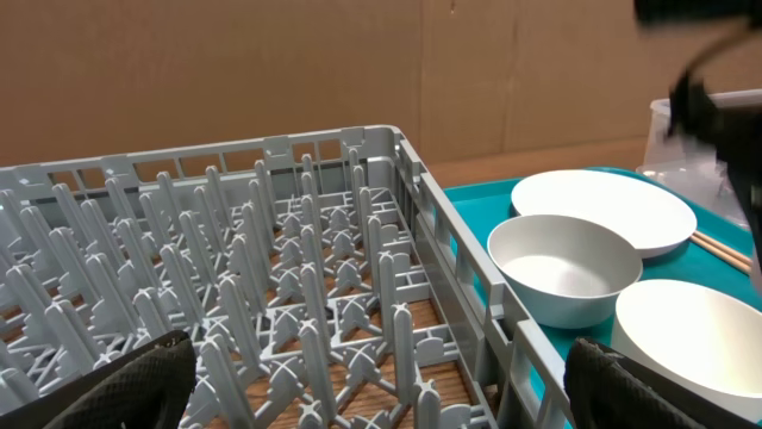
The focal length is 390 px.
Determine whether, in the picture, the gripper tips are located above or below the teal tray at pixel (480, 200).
below
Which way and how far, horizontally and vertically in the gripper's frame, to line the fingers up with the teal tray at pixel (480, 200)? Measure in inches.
5.0 inches right and 5.2 inches down
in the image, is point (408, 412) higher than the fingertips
no
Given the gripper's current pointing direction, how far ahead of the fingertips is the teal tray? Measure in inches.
15.5 inches
